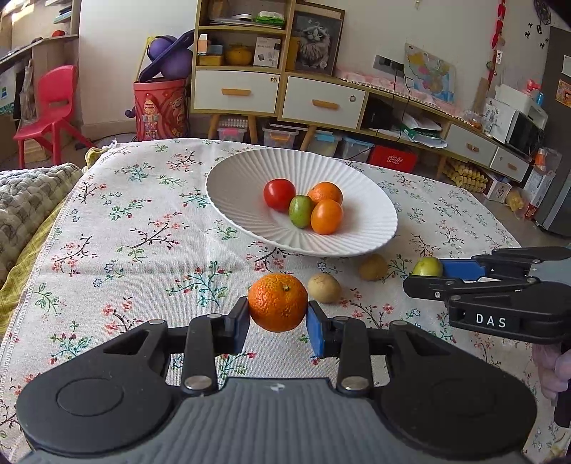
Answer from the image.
Question: What's the camera depth reading for the surface at (479,221)? In cm, please. Number only.
Answer: 41.2

Question: depth from camera for the surface at (195,104)
In cm, please. Number only.
Answer: 100.1

Question: How long would a straight line from the surface at (479,221) to the surface at (349,31) be? In cm, please. Number only.
Answer: 120.7

